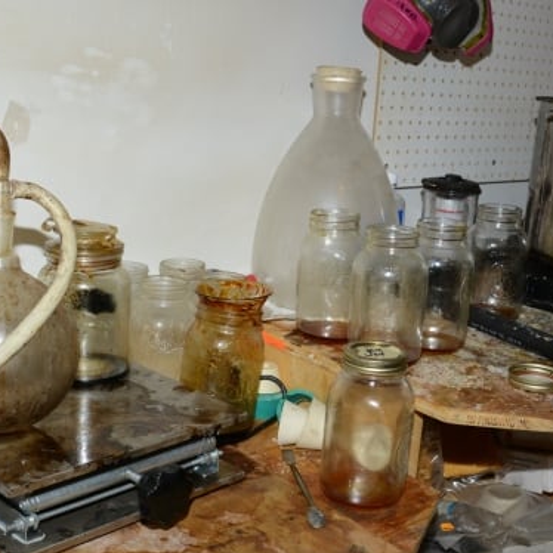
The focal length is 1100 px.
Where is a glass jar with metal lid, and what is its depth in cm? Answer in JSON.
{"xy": [367, 426], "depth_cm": 134.2}
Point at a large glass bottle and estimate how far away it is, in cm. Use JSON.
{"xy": [320, 179], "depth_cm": 170.0}
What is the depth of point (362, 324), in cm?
155.6
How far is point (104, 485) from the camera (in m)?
1.184
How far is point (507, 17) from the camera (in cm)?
198.9
